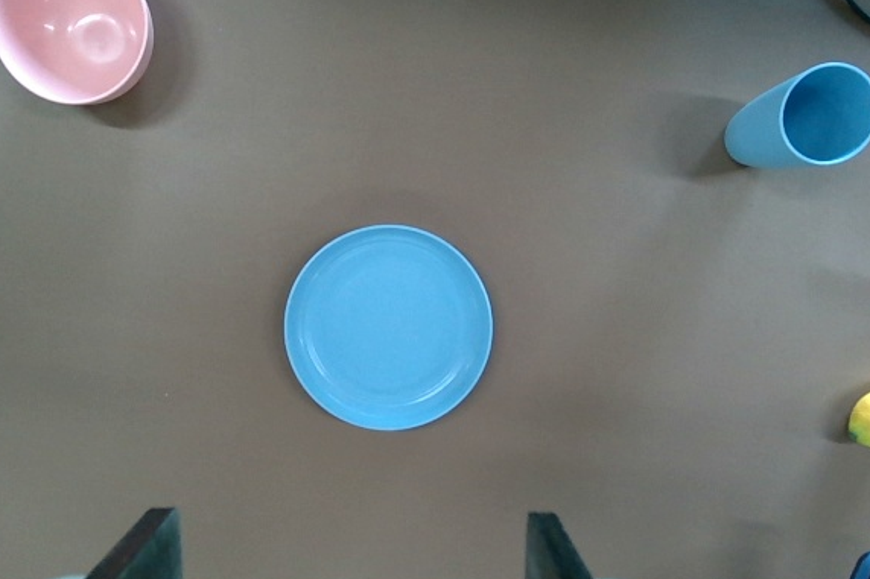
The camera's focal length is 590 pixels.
Give the distance from the end effector fingertips to the blue plate located at (387, 327). Give it in cm. Tell me briefly.
Answer:
42.0 cm from the fingertips.
